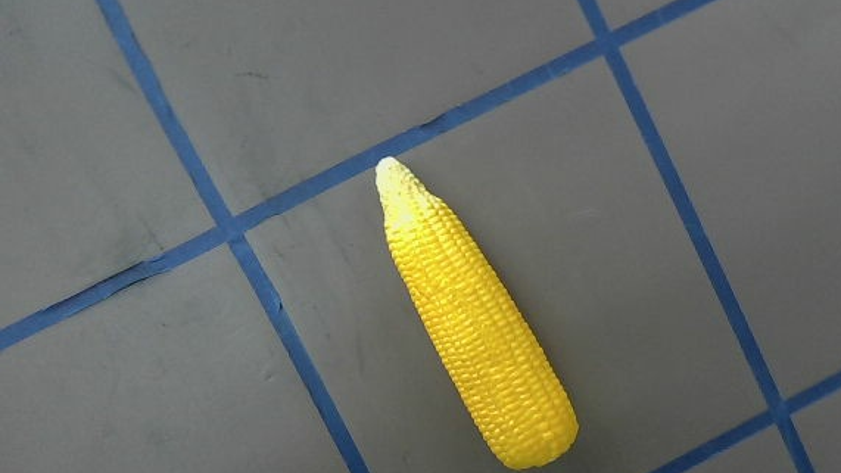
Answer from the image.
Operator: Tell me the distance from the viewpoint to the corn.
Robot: 0.352 m.
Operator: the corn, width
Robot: 0.047 m.
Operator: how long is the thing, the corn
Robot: 0.182 m.
